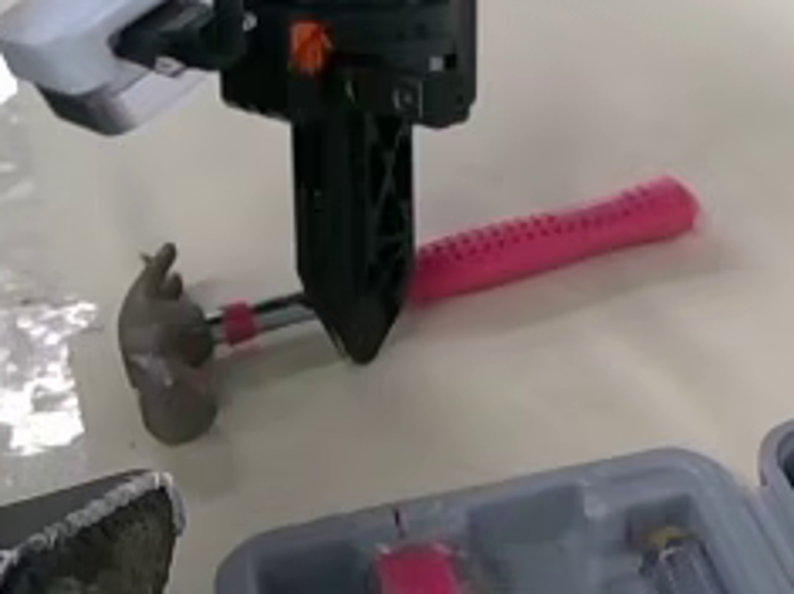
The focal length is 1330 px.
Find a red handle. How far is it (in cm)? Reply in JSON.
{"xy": [515, 248], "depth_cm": 39.8}
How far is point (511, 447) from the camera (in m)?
0.352
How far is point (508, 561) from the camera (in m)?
0.306
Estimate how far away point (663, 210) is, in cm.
41.3
